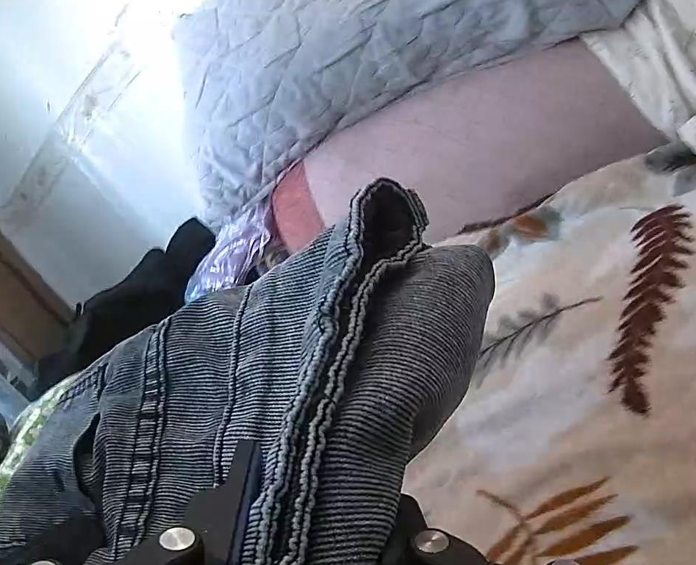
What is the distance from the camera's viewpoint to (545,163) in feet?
1.535

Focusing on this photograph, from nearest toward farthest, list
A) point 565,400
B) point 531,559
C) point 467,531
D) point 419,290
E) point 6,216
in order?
point 419,290, point 531,559, point 467,531, point 565,400, point 6,216

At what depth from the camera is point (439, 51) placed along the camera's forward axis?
0.455 metres

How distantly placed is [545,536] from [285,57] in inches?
21.80

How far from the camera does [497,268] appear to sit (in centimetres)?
44.7

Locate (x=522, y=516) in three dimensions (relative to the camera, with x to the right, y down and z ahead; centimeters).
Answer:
(10.8, 13.5, 22.9)

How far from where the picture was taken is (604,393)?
0.262 m

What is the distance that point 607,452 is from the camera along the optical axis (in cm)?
22.9

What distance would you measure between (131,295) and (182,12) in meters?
0.557

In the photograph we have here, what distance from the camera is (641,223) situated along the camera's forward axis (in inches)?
14.07

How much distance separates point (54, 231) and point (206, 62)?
81.9 cm

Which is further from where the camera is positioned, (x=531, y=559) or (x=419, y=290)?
(x=531, y=559)

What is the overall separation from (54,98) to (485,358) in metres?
1.082

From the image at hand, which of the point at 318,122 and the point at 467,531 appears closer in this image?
the point at 467,531

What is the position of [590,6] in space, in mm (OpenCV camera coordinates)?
(266, -303, 369)

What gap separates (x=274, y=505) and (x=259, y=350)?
43 mm

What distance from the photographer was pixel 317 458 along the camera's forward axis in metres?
0.082

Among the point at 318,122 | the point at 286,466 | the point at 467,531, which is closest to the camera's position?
the point at 286,466

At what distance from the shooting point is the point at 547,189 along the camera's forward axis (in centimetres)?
47.7

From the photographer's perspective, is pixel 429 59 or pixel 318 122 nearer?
pixel 429 59

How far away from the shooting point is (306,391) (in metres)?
0.090

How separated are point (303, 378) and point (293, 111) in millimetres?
506

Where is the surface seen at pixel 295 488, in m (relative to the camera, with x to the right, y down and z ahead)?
(-0.009, 0.038, 0.078)
